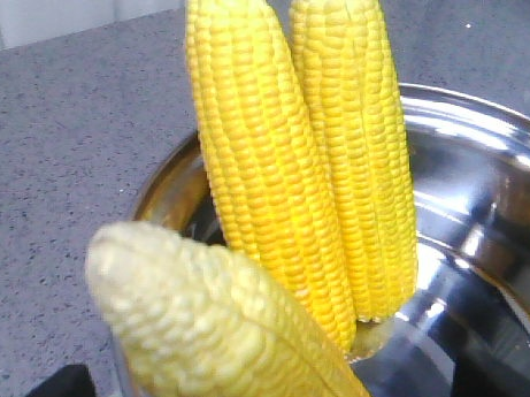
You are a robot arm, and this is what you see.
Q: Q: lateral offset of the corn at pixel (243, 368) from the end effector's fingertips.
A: 0.007 metres to the left
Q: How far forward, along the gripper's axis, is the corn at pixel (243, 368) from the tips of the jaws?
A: 0.013 metres
